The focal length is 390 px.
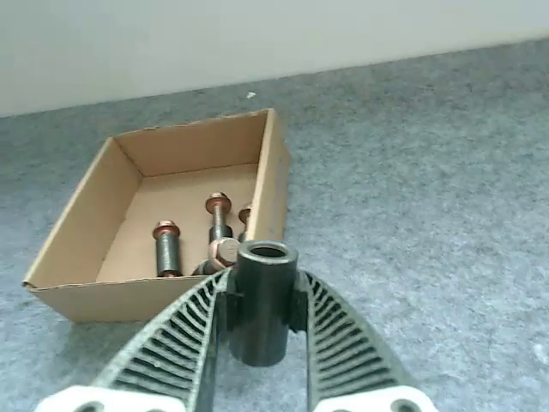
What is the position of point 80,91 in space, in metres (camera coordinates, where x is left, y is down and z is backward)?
(0.271, -0.152, -0.515)

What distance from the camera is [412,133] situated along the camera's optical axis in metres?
0.325

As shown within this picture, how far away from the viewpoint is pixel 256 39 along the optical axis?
0.414 m

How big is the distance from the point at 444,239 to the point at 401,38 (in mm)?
235

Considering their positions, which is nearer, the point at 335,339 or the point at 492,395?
the point at 335,339

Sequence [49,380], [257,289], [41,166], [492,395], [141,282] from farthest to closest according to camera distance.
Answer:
[41,166]
[49,380]
[141,282]
[492,395]
[257,289]

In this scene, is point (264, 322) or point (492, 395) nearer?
point (264, 322)

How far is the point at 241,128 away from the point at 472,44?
0.247 meters

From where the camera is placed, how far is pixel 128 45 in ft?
1.470

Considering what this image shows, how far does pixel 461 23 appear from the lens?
367 mm

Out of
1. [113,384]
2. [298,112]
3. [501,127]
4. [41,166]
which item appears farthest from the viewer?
[41,166]

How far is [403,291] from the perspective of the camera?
231 millimetres

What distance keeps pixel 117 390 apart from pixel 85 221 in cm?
25.3

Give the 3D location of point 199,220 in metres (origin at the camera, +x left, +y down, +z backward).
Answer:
(0.070, 0.011, -0.318)

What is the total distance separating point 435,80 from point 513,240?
0.631ft

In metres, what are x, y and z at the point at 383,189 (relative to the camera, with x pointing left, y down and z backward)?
(-0.075, -0.013, -0.291)

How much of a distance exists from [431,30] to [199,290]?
369 mm

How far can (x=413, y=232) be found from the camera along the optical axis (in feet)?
0.847

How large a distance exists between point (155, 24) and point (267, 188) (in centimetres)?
27.8

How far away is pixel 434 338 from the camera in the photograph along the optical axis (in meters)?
0.208

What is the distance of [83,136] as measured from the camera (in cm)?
47.5

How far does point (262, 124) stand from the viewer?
0.317m

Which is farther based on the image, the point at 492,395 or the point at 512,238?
the point at 512,238
